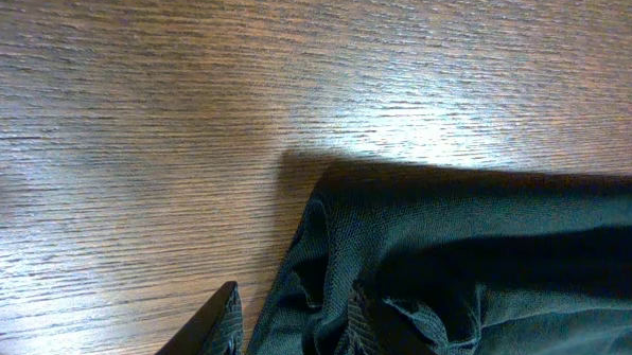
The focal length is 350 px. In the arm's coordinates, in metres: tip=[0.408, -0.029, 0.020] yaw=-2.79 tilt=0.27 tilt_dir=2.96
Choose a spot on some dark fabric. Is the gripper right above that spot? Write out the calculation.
Dark fabric: pixel (467, 262)
Going straight down, the gripper lands at: (276, 227)
Offset right in the image ≈ 0.074 m
Offset up in the image ≈ -0.022 m
Image right, in the arm's axes = (cos(yaw), sin(yaw)) = (cos(-2.79), sin(-2.79)) = (-0.939, -0.344)
Image up, in the arm's axes = (-sin(yaw), cos(yaw)) = (0.344, -0.939)
Move = offset right · image right + offset up · image up = 0.074 · (-0.939, -0.344) + (-0.022) · (0.344, -0.939) = (-0.077, -0.005) m
Target = tip + move = (0.408, -0.029) + (-0.077, -0.005) = (0.331, -0.034) m
Distance to move = √((-0.077)² + (-0.005)²) = 0.077 m
Lined up (within 0.02 m)? 0.077 ≥ 0.02, so no
